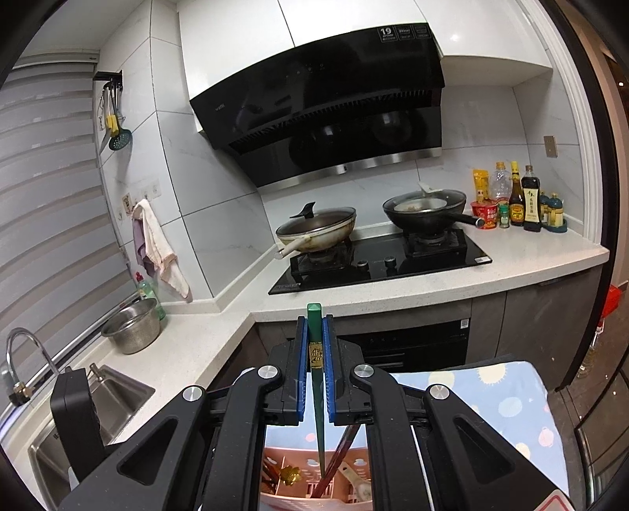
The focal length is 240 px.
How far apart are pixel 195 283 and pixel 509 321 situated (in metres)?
1.06

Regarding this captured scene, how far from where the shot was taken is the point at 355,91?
2.121ft

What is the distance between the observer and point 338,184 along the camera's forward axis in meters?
1.11

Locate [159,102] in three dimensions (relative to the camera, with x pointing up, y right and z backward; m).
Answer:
(0.567, -0.545, -0.575)

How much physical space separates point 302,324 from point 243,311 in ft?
2.35

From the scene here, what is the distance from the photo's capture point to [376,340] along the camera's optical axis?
0.71m

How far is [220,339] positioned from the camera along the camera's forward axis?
0.64 meters

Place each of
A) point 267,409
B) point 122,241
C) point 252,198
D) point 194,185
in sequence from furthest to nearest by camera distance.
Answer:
point 252,198
point 122,241
point 194,185
point 267,409

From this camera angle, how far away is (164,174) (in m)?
0.65

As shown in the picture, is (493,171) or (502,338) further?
(493,171)

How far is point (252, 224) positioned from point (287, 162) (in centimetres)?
33.4

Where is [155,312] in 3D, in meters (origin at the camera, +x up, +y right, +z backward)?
(-0.177, -0.588, -0.742)

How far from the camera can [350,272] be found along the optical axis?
0.83m

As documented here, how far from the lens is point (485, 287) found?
54.3 centimetres

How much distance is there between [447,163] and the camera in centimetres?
94.4

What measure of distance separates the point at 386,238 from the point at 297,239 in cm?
43.8

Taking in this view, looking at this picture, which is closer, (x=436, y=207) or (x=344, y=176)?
(x=436, y=207)

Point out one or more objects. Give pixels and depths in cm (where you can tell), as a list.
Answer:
- green chopstick (317, 409)
- steel colander (134, 324): 62.7 cm
